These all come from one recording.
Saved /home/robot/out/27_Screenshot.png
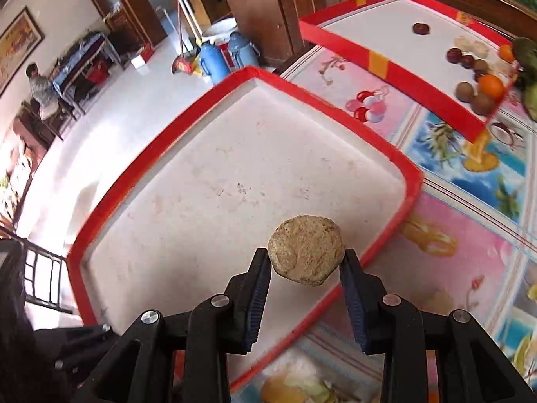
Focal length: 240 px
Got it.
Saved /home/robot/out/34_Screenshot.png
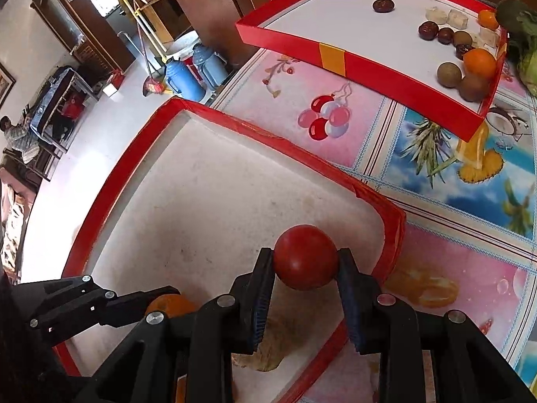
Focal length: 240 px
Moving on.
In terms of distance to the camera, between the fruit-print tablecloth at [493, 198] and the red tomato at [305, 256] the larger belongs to the fruit-print tablecloth.
